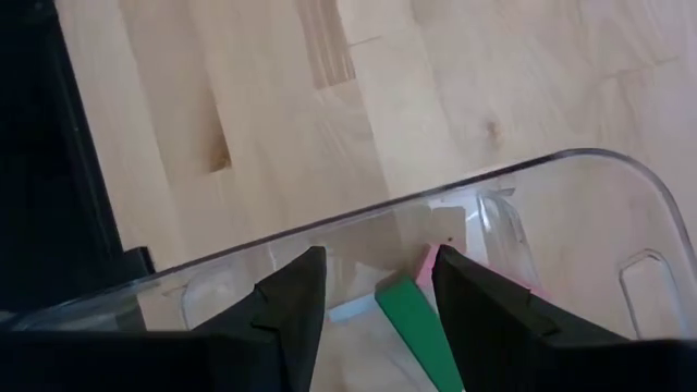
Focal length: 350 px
Q: how far ahead of the gripper tips is the green block located at (414, 316) along its axis
I need it in cm. Just the number.
A: 8.4
Q: Please report the left/right offset of the green block located at (414, 316) from the gripper. I need it in cm. Just the number. Count left as positive.
A: -3.0
Q: In the wrist cam view, is the green block located at (414, 316) up or down from where the gripper points, and by how much? I need it in cm. Just the number. Use signs: + is down.
A: 9.0
